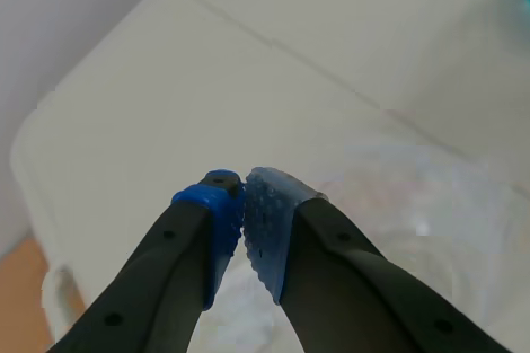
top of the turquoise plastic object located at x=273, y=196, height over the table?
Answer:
17.2 cm
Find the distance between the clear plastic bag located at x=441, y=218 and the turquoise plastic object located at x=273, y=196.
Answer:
18.2 cm
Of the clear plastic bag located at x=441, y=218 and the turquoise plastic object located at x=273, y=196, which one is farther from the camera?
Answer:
The clear plastic bag
